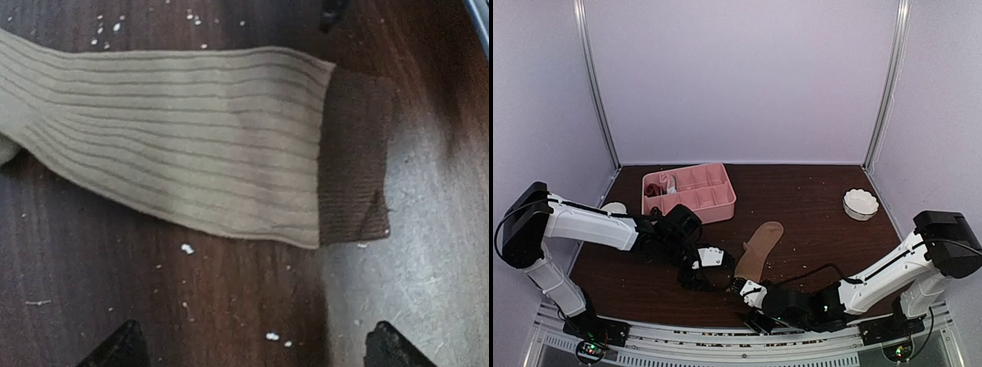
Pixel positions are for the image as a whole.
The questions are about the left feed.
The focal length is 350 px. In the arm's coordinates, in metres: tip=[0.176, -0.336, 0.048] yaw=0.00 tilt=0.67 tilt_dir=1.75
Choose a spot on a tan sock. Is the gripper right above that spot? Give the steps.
Tan sock: pixel (152, 144)
Going straight down, the gripper lands at: (269, 318)
Error right in the image: about -0.051 m
Error up in the image: about 0.072 m
Image right, in the arm's axes = (cos(yaw), sin(yaw)) = (cos(0.00), sin(0.00)) = (1.000, 0.000)
Image up, in the arm's axes = (-sin(yaw), cos(yaw)) = (0.000, 1.000)
Move = error right * image right + error up * image up = -0.051 * (1.000, 0.000) + 0.072 * (0.000, 1.000) = (-0.051, 0.072) m
Target = tip + move = (0.176, -0.336) + (-0.051, 0.072) = (0.125, -0.264) m
Length of the move = sqrt((-0.051)^2 + 0.072^2) = 0.088 m
Lined up (within 0.02 m)? 0.088 >= 0.02, so no
